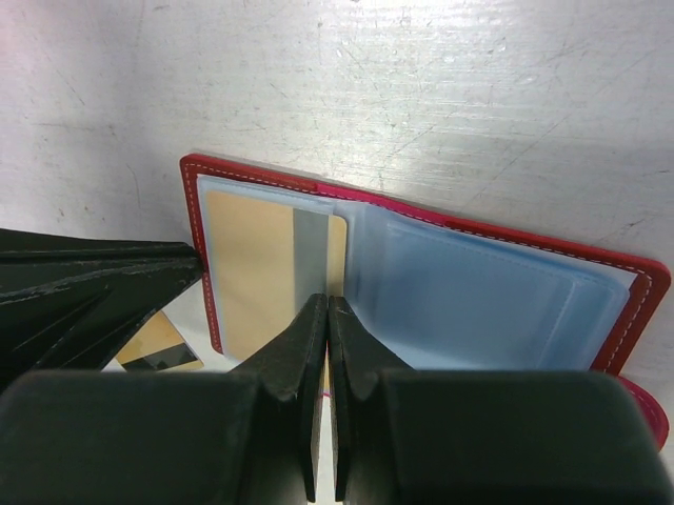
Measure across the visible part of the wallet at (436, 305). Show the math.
Actual size ≈ 15.8 cm
Edges: (199, 253), (632, 348)
Apparent size = √((632 - 199)² + (348 - 253)²) = 443 px
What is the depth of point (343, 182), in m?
0.135
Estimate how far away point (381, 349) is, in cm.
9.3
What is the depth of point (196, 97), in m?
0.143
